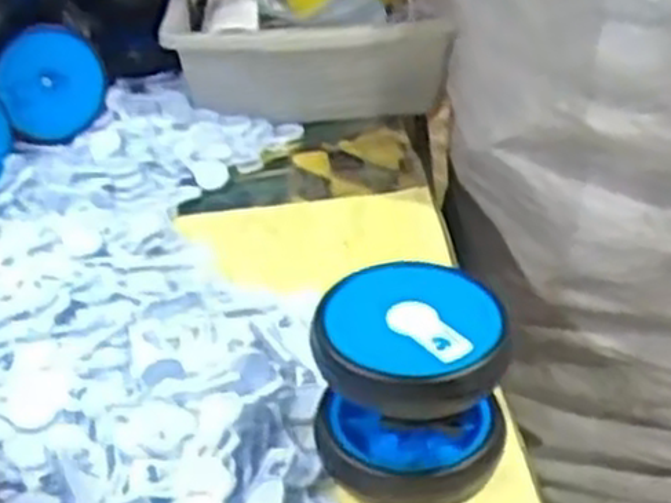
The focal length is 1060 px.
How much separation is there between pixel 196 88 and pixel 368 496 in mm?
718

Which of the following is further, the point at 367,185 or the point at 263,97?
the point at 263,97

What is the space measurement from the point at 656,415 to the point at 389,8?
567mm

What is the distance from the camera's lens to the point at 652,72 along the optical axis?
91.0 centimetres

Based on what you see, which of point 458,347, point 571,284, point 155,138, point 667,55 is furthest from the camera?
point 155,138

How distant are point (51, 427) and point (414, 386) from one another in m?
0.29

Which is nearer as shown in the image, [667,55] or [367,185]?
[667,55]

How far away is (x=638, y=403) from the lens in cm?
118.1

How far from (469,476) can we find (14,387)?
36.4 cm

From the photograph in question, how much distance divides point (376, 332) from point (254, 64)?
1.981 feet

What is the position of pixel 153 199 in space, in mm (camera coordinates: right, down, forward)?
(-188, -54, 1103)

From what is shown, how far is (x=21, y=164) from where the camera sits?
45.45 inches

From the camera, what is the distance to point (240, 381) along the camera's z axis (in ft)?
2.65

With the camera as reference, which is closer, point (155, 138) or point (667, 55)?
point (667, 55)

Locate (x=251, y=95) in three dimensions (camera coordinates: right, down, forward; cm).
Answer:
(-10.4, -19.2, 130.9)

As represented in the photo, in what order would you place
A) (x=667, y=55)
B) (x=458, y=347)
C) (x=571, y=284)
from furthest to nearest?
1. (x=571, y=284)
2. (x=667, y=55)
3. (x=458, y=347)

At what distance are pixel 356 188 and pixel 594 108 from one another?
272 millimetres

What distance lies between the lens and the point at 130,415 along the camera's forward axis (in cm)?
76.3

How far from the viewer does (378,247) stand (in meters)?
1.08

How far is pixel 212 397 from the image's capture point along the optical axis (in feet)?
2.61

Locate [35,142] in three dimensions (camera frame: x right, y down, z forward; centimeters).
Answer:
(-33.3, -12.1, 118.4)

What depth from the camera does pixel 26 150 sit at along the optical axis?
1.17 meters

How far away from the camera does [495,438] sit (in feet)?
2.45
